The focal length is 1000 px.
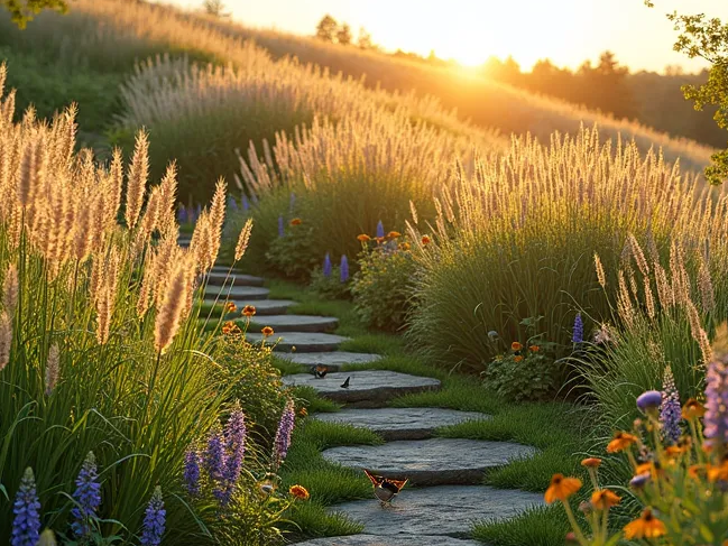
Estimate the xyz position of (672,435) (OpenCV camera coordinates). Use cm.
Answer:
(102, 54, 327)

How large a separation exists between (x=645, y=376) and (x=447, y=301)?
2.19 meters

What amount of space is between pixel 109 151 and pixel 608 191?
10.8m

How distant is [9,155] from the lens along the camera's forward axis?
2957 mm

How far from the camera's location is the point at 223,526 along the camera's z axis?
3380 millimetres

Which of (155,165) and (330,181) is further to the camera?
(155,165)

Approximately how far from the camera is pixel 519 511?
12.6 feet

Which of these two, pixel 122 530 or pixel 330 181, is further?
pixel 330 181

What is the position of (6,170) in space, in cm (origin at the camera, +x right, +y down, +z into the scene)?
(-101, -29, 287)

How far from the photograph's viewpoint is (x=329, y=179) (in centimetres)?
921

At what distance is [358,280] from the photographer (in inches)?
314

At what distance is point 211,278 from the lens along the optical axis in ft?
30.9

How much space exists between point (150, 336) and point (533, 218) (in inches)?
121

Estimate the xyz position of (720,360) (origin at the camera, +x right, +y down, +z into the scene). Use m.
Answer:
(0.78, 0.19, 2.16)

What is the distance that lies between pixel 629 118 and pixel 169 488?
156 ft

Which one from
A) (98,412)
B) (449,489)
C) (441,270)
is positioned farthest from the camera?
(441,270)

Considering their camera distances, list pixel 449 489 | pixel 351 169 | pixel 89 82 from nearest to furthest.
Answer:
pixel 449 489 < pixel 351 169 < pixel 89 82

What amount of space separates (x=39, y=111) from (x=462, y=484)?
46.9 feet

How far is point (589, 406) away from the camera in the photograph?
5.06 m

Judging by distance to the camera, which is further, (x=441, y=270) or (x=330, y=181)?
(x=330, y=181)

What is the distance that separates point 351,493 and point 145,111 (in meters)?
11.0

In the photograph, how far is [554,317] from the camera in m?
5.68

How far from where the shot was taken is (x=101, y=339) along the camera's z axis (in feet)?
9.02
